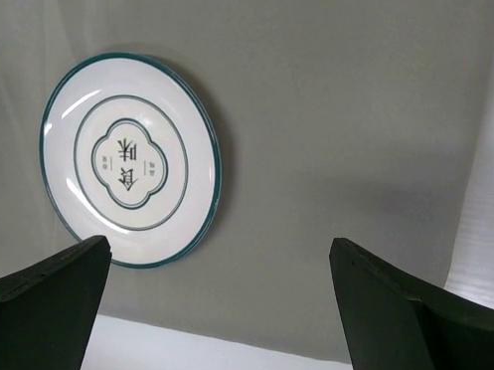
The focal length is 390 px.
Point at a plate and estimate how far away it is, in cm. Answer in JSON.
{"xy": [130, 156], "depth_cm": 33.8}
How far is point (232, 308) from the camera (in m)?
0.338
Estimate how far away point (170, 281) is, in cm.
35.6
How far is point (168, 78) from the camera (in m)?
0.297
